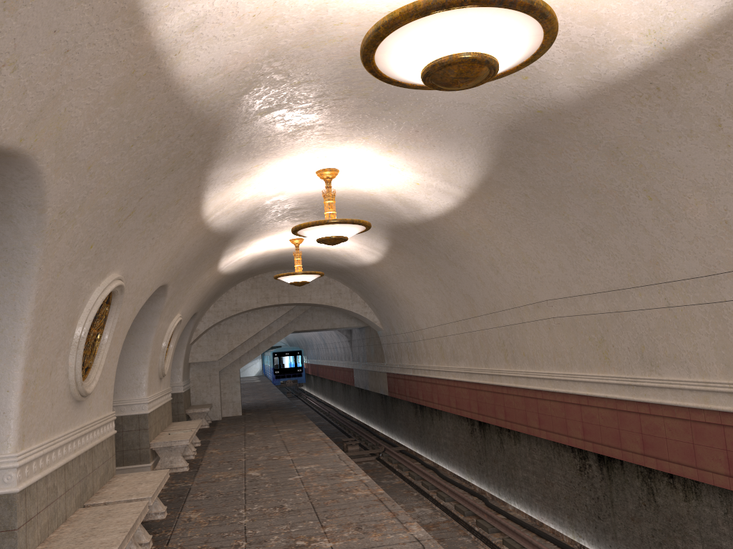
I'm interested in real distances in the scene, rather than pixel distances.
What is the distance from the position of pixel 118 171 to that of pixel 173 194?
5.17 ft

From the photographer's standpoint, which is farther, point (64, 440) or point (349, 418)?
point (349, 418)

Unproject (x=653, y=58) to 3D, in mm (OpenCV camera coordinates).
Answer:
(1924, -1453, 4260)

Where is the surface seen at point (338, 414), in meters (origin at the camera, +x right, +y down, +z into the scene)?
(-1.18, 5.98, 27.12)

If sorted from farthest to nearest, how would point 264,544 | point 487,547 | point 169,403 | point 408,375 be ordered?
point 408,375, point 169,403, point 487,547, point 264,544

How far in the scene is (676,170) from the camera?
501 centimetres

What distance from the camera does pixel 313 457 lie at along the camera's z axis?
1050 centimetres

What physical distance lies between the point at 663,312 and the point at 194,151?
15.0 feet

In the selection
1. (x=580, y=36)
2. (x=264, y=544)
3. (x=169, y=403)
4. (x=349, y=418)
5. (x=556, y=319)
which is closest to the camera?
(x=580, y=36)

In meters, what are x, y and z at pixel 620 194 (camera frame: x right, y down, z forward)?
(2.30, -0.73, 5.76)

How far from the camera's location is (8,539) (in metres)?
4.22

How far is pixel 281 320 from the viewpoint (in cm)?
1883

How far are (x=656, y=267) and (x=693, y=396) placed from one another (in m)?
1.23

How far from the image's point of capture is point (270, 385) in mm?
35411

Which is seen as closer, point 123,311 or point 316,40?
point 316,40

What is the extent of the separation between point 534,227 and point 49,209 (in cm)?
527

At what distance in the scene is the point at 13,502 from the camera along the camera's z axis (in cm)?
426

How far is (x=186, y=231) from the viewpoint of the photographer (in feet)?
25.2

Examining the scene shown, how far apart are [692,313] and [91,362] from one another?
5.67 metres

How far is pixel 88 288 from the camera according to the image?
5.42 metres

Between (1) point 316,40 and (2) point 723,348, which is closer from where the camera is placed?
(1) point 316,40

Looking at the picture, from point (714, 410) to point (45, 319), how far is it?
5.55 meters

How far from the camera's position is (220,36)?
3870mm
